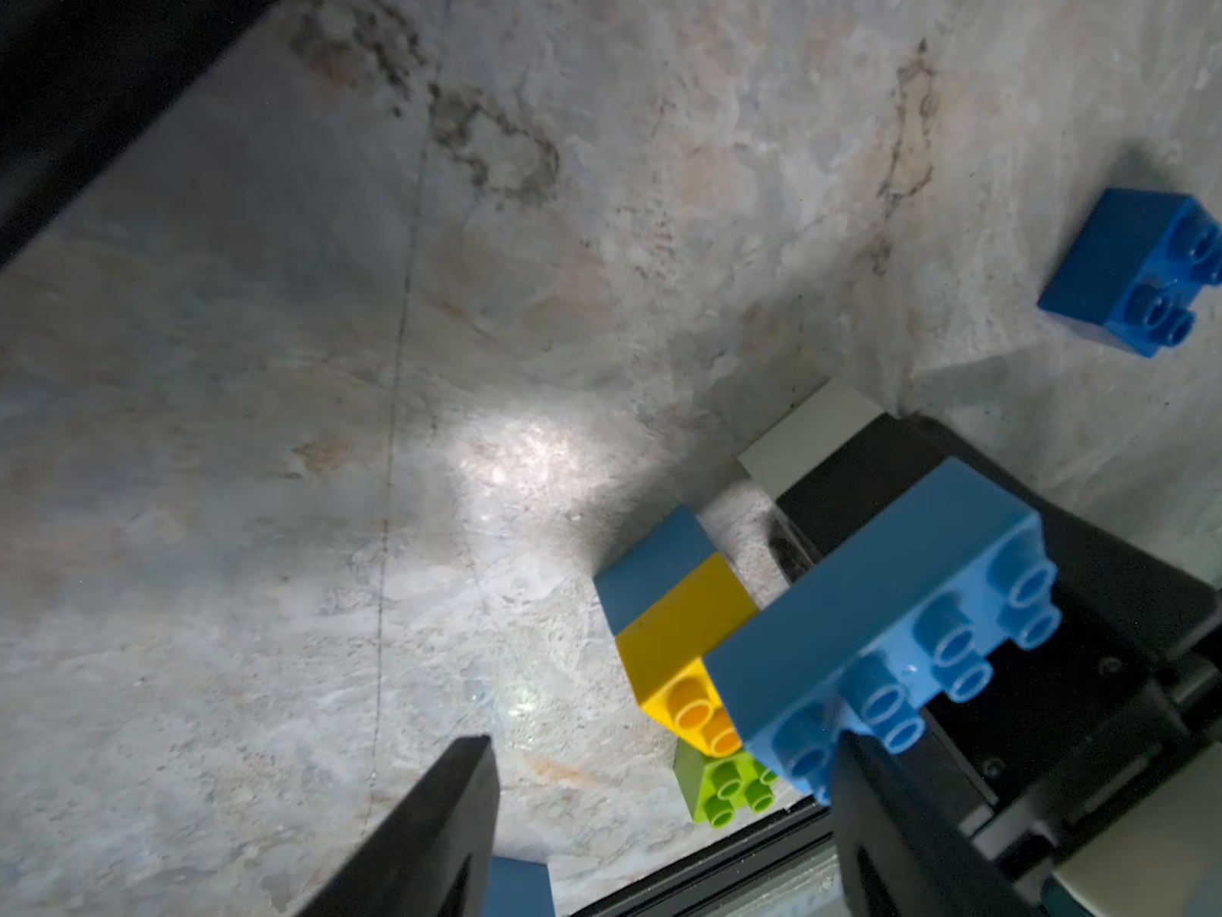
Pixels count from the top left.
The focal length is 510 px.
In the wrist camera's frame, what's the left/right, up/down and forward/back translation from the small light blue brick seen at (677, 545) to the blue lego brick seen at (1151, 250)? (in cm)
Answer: 11.8 centimetres to the right / 6.9 centimetres up / 0.1 centimetres forward.
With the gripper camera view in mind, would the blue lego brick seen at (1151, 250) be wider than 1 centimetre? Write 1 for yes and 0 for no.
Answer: 1
